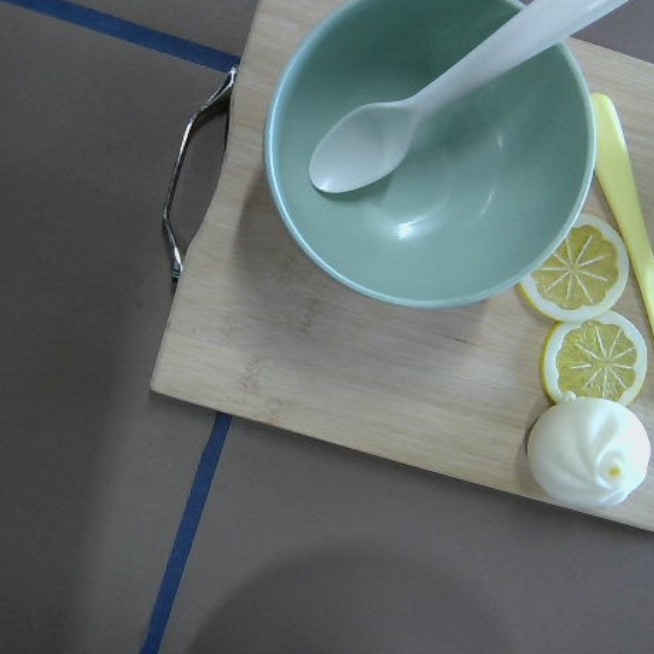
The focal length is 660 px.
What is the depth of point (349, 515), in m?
0.367
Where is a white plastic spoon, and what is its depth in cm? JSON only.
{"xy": [361, 151], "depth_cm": 31.1}
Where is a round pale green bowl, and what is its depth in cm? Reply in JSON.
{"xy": [461, 215], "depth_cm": 32.0}
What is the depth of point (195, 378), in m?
0.350
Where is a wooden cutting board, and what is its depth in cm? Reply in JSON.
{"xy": [263, 354], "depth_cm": 35.0}
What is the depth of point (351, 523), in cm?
36.7
